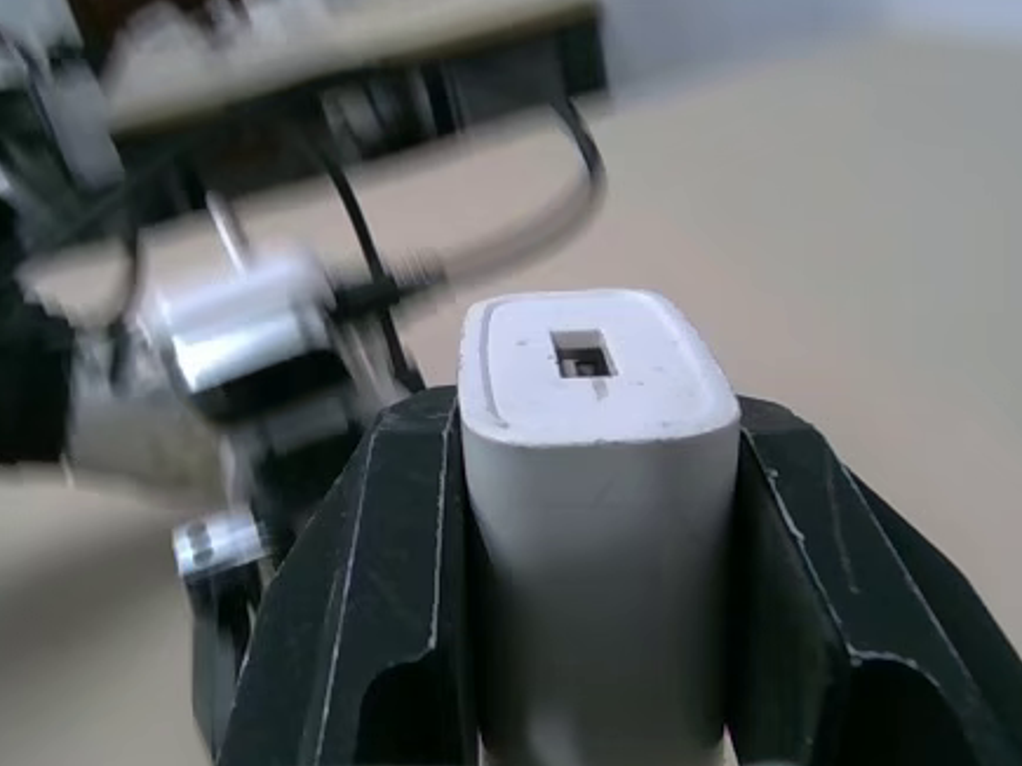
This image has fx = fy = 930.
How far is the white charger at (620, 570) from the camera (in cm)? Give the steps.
Actual size: about 1.9 cm
Opposite edges: (480, 570), (727, 570)
Size in the image = 727 - 480 = 247 px
Distance = focal length * actual size / size in the image = 930 * 1.9 / 247 = 7.2 cm
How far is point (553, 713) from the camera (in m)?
0.074
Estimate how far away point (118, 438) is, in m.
0.309
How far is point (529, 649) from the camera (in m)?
0.072
